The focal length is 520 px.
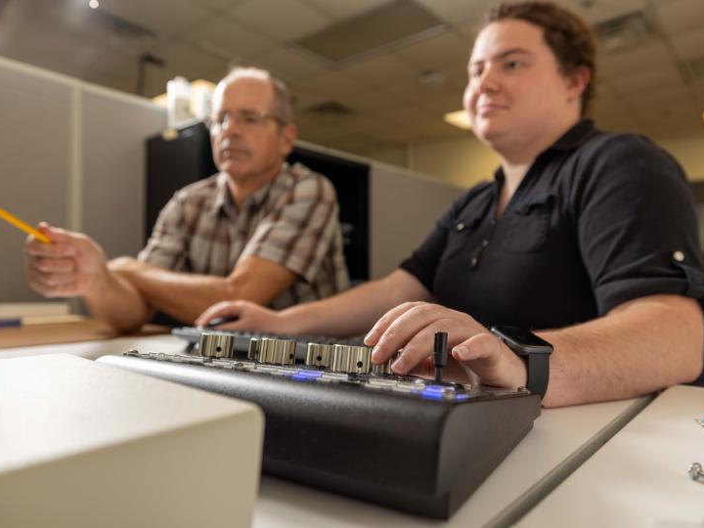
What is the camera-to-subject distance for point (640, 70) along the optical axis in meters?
3.73

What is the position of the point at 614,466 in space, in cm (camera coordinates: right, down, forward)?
(16, 12, 31)

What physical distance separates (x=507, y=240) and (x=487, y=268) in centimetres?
5

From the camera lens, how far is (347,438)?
23 cm

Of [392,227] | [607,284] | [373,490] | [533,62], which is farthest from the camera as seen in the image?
[392,227]

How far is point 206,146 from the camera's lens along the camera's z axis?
142 centimetres

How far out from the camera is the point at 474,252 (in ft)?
2.73

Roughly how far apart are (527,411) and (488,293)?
0.45 metres

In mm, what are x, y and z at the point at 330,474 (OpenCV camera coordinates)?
(-10, 97, 242)

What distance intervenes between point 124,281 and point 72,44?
681 mm

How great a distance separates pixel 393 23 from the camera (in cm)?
317

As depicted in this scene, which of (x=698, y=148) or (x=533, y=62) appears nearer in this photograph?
(x=533, y=62)

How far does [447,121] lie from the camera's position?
17.1 ft

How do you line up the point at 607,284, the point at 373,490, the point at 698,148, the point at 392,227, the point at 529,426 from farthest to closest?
1. the point at 698,148
2. the point at 392,227
3. the point at 607,284
4. the point at 529,426
5. the point at 373,490

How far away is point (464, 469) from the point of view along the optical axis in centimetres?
24

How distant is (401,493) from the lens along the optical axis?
220mm

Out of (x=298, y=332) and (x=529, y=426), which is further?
(x=298, y=332)

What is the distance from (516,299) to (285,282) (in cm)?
51

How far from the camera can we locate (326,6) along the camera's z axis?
2.95m

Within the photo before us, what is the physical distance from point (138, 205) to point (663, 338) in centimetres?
138

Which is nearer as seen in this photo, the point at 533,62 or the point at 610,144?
the point at 610,144

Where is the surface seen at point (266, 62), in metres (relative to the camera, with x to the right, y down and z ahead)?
(-0.61, -1.44, 3.74)

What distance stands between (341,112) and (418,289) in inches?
164
